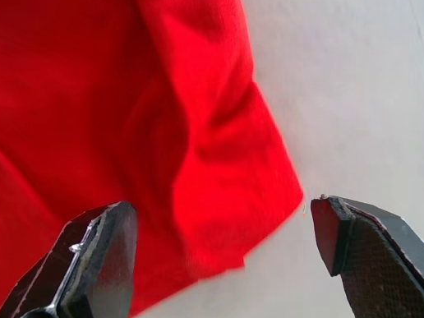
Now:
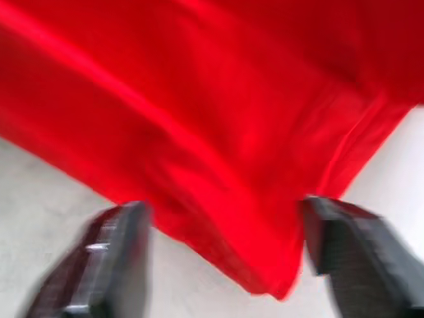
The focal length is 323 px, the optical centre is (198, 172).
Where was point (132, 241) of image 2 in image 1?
on the gripper
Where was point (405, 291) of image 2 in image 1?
on the gripper
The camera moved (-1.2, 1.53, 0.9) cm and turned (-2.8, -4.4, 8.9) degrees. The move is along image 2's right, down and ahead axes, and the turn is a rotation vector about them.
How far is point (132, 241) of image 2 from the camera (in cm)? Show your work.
Same point in image 1: it moves with the camera, so can't triangulate
Estimated depth ≈ 7.3 cm
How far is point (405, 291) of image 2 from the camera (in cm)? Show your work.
Same point in image 1: it moves with the camera, so can't triangulate
Estimated depth ≈ 5.9 cm
